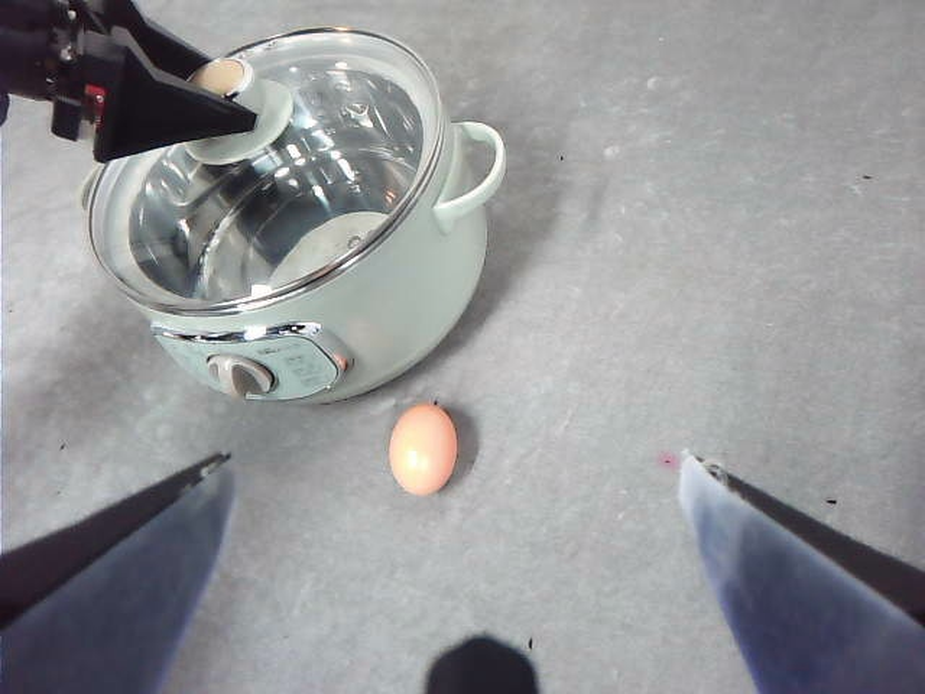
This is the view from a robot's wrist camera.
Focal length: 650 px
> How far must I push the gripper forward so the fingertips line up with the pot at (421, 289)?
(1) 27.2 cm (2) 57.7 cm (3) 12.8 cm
1
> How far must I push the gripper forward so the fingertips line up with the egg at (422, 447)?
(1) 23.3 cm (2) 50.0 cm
1
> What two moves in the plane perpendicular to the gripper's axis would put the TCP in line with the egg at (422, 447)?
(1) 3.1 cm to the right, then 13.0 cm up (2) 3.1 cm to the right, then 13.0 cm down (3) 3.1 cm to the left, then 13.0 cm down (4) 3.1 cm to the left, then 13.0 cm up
3
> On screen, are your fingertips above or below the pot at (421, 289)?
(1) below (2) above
1
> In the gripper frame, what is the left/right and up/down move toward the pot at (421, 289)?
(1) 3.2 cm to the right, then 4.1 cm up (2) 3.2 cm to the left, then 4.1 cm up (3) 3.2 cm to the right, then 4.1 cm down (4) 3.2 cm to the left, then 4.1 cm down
4
